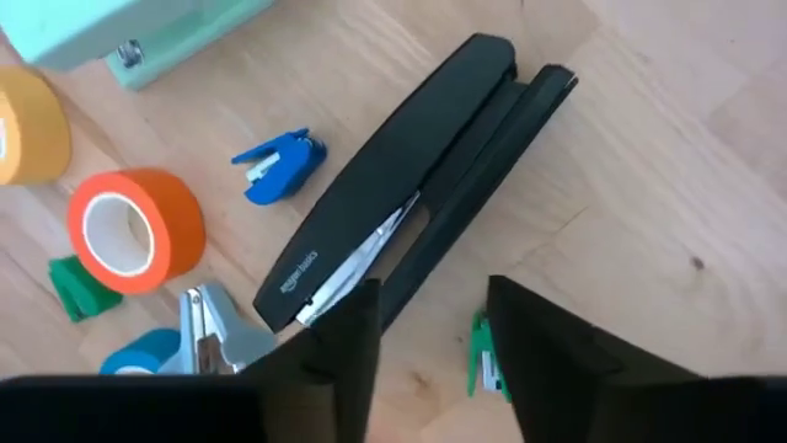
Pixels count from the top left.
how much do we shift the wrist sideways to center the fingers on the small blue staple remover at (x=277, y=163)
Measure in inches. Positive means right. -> -2.4
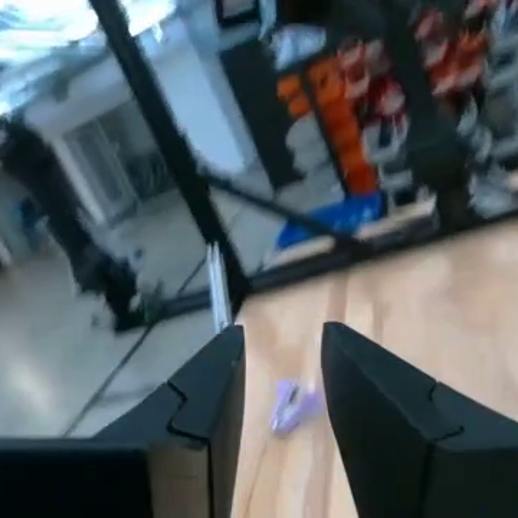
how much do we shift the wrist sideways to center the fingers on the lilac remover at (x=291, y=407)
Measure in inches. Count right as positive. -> 1.7
